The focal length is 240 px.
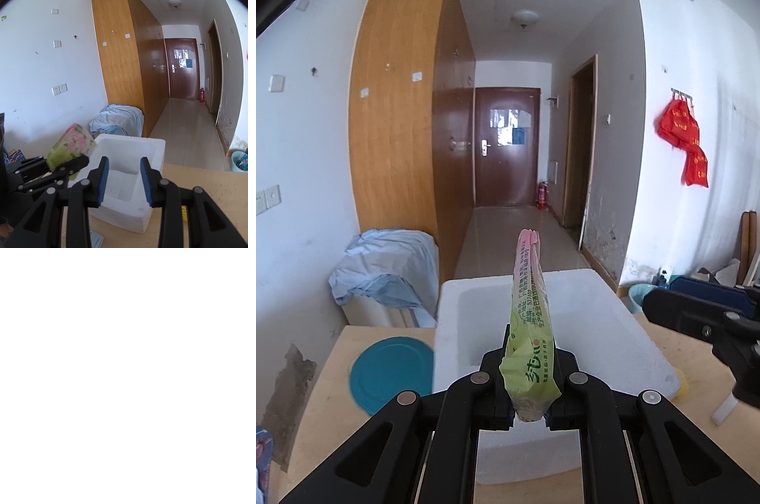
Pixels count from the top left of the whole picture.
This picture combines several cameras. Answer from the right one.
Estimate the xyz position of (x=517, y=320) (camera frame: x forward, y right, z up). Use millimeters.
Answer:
(74, 3, -22)

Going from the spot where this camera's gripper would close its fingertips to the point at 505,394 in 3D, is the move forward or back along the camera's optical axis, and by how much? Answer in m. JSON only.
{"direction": "back", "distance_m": 0.057}

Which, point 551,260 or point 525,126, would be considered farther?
point 525,126

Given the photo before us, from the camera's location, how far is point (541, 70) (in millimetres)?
2984

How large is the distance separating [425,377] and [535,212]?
3.611 meters

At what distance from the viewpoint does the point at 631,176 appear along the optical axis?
4.499ft

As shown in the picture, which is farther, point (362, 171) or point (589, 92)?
point (589, 92)

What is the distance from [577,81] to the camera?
213.6 centimetres

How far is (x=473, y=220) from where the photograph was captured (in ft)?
10.819

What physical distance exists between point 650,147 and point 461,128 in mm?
1862

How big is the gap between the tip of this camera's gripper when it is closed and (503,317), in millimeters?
112

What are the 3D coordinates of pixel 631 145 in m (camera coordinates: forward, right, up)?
(1.320, 0.794, 0.723)

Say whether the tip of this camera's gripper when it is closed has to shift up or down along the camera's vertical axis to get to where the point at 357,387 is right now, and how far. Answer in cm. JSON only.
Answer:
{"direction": "down", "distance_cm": 6.1}

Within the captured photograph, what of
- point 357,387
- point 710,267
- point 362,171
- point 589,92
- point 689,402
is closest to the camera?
point 357,387

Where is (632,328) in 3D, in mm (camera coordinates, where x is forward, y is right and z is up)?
(179, 106, -65)

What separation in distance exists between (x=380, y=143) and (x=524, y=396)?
1.553 meters

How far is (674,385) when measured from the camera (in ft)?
0.385

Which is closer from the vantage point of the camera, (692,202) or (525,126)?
(692,202)

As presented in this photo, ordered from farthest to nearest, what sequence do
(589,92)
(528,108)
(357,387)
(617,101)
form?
(528,108)
(589,92)
(617,101)
(357,387)

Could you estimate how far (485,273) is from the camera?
202.9cm

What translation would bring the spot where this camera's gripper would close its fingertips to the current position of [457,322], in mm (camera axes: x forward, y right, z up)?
(66, -54, -15)

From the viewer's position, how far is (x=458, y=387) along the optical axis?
0.071 metres

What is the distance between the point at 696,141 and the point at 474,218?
2.873 meters

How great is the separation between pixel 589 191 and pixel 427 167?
1477 mm

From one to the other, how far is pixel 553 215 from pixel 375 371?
3502 millimetres

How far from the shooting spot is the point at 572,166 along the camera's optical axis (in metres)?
2.628

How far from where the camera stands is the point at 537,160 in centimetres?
365.0
